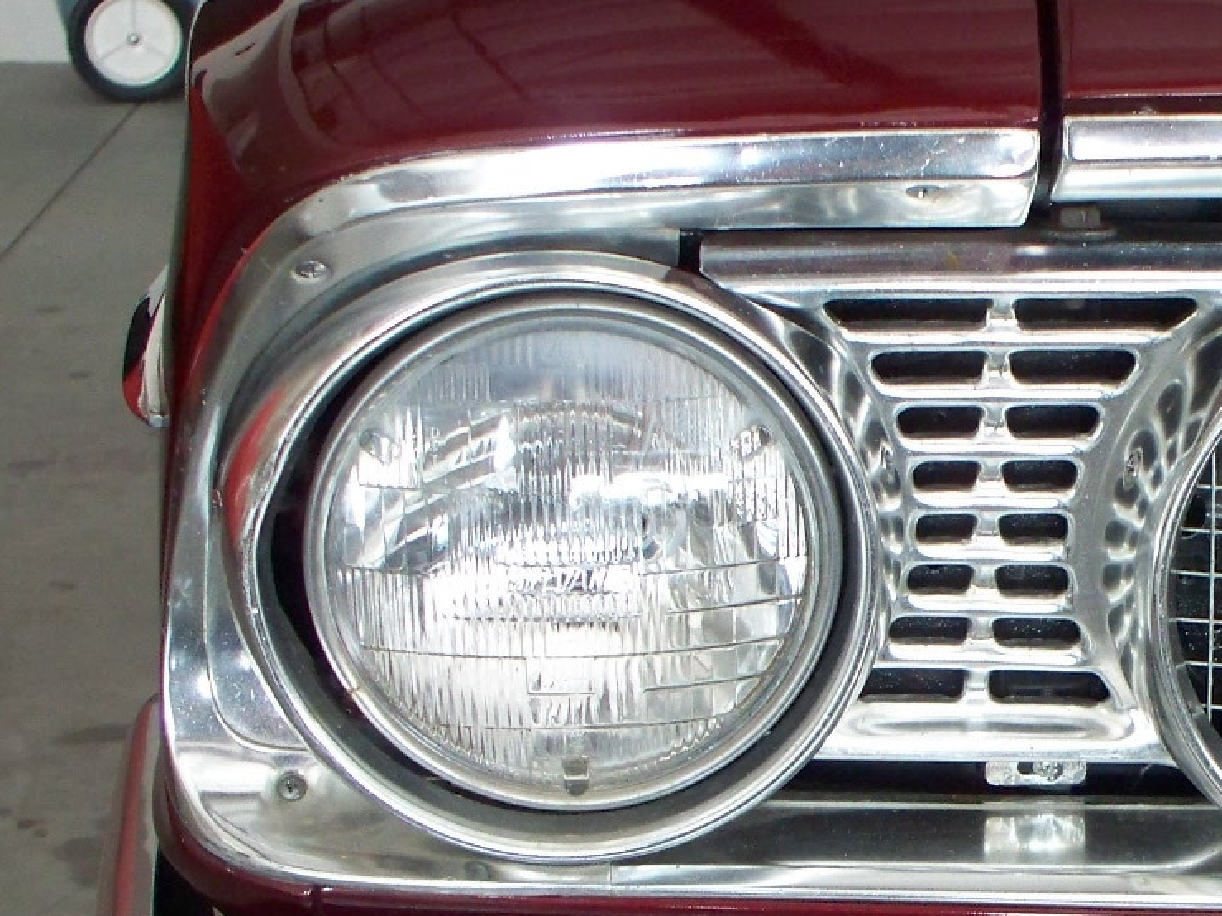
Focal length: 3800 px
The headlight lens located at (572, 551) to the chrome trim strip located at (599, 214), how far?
95 millimetres
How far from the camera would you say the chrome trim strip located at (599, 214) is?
932 millimetres
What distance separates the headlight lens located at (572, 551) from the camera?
981 millimetres
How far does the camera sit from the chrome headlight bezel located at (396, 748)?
990 millimetres
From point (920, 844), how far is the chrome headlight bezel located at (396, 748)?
140 millimetres
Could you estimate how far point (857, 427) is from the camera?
956 millimetres
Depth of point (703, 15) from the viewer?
959 millimetres
